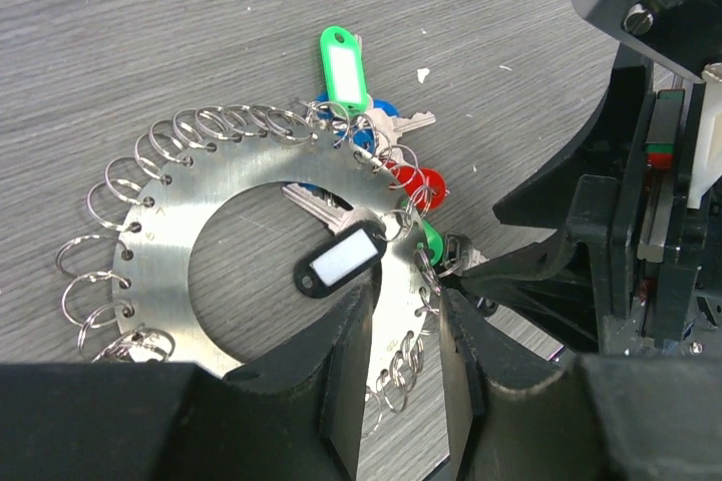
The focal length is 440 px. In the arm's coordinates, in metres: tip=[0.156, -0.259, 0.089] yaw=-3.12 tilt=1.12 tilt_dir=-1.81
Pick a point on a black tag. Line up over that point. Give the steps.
Black tag: pixel (339, 259)
Going straight down, the gripper lands at: (335, 303)
Offset right in the image ≈ -0.004 m
Offset up in the image ≈ 0.020 m
Image right, in the arm's axes = (cos(yaw), sin(yaw)) = (cos(-3.12), sin(-3.12)) = (-1.000, -0.022)
Image up, in the arm's axes = (-sin(yaw), cos(yaw)) = (0.022, -1.000)
Move = offset right * image right + offset up * image up = -0.004 * (-1.000, -0.022) + 0.020 * (0.022, -1.000) = (0.004, -0.020) m
New position = tip + move = (0.156, -0.259) + (0.004, -0.020) = (0.160, -0.279) m
Distance to move = sqrt(0.004^2 + (-0.020)^2) = 0.02040 m
Lined up before moving (within 0.02 m)? 0.02040 >= 0.02, so no
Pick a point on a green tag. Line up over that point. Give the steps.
Green tag: pixel (344, 65)
Going straight down, the gripper lands at: (335, 303)
Offset right in the image ≈ -0.004 m
Offset up in the image ≈ 0.119 m
Image right, in the arm's axes = (cos(yaw), sin(yaw)) = (cos(-3.12), sin(-3.12)) = (-1.000, -0.022)
Image up, in the arm's axes = (-sin(yaw), cos(yaw)) = (0.022, -1.000)
Move = offset right * image right + offset up * image up = -0.004 * (-1.000, -0.022) + 0.119 * (0.022, -1.000) = (0.007, -0.119) m
New position = tip + move = (0.156, -0.259) + (0.007, -0.119) = (0.163, -0.378) m
Distance to move = sqrt(0.007^2 + (-0.119)^2) = 0.119 m
Lined up before moving (within 0.02 m)? 0.119 >= 0.02, so no
